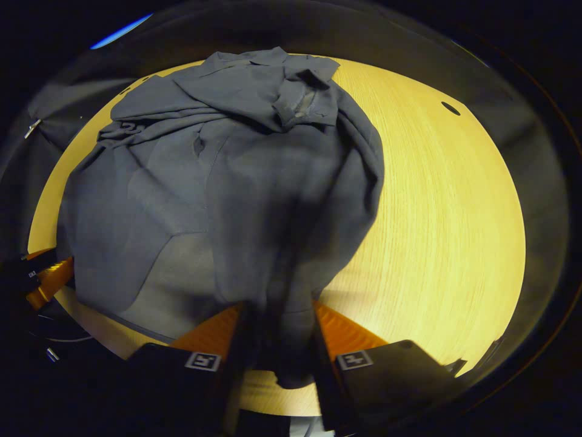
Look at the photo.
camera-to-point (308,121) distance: 7.5in
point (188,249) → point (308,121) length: 7.4in
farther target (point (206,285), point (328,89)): point (328,89)
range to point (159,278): 5.2in
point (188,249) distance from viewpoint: 5.6in
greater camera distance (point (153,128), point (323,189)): point (153,128)
